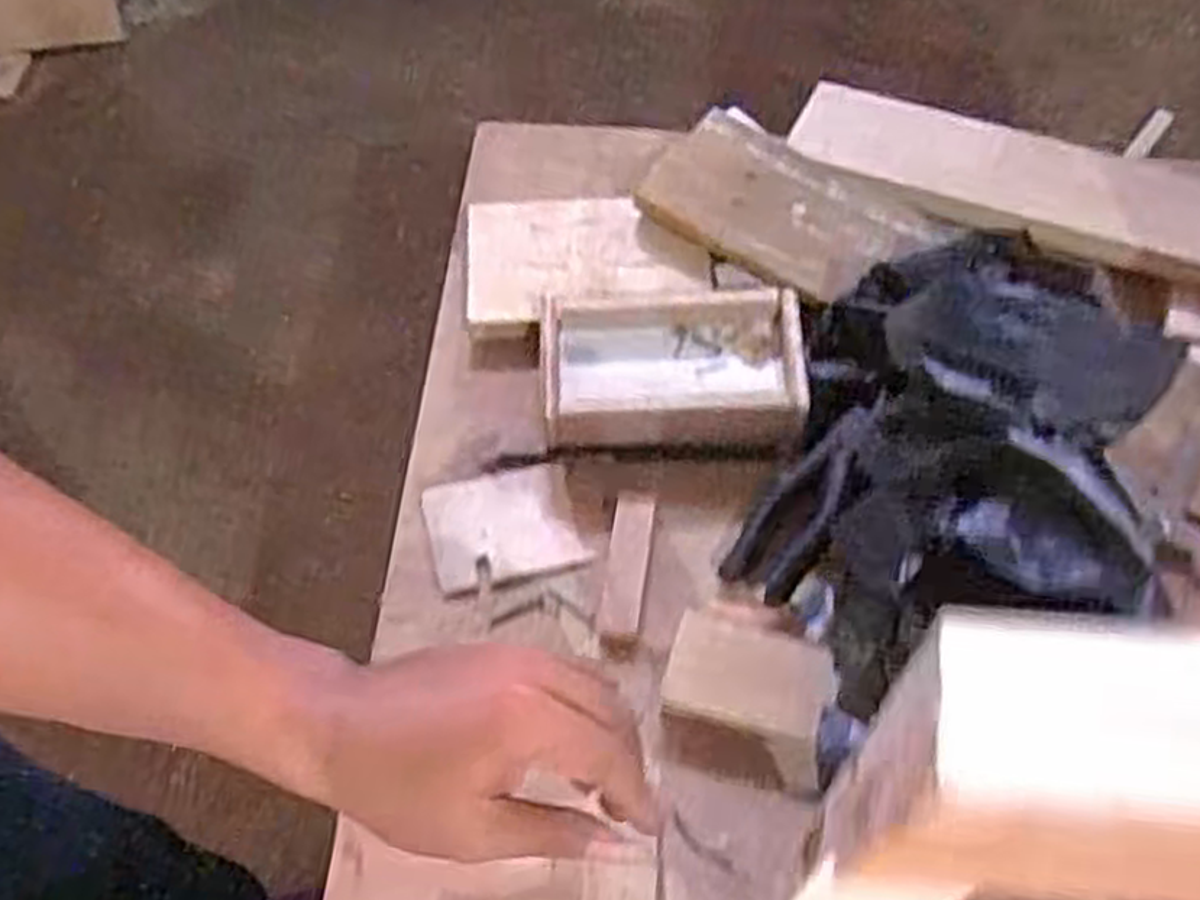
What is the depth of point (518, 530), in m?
0.62
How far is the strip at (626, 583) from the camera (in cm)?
61.0
